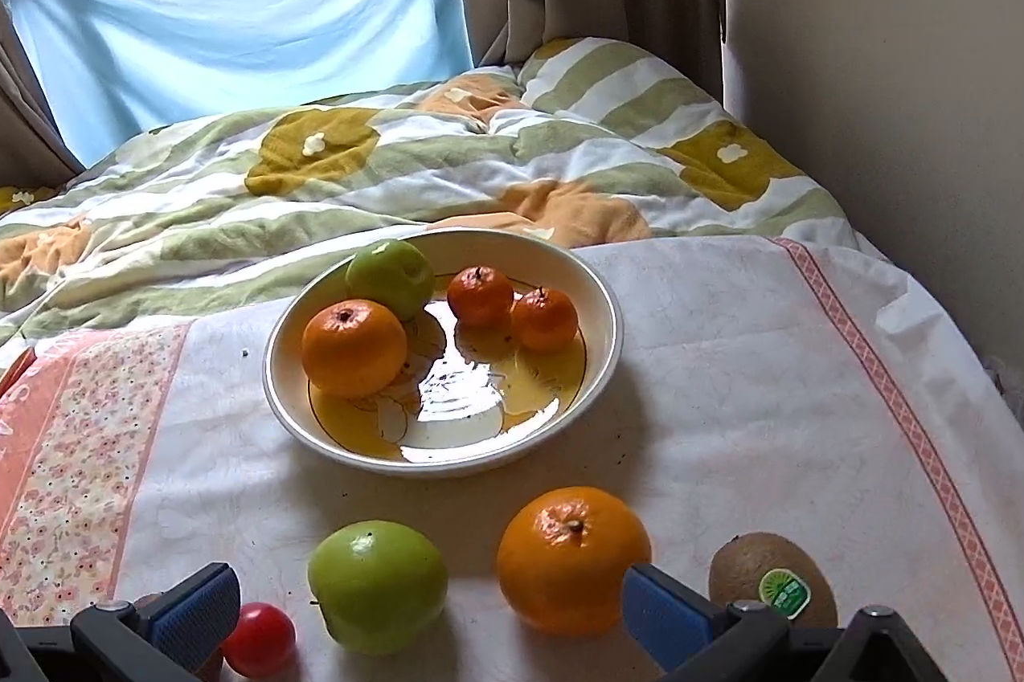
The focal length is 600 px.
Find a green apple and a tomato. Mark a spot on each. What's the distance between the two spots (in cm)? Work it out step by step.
Green apple: at (378, 580), depth ≈ 22.5 cm
Tomato: at (263, 642), depth ≈ 23.7 cm
Gap across the image ≈ 6.1 cm
Depth gap = 23.7 - 22.5 = 1.2 cm
Distance = sqrt(gap across the image^2 + depth gap^2) = sqrt(6.1^2 + 1.2^2) = 6.2 cm
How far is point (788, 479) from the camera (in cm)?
26.5
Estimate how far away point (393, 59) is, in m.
1.339
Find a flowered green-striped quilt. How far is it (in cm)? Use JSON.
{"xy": [584, 145], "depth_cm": 81.2}
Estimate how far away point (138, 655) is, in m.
0.073
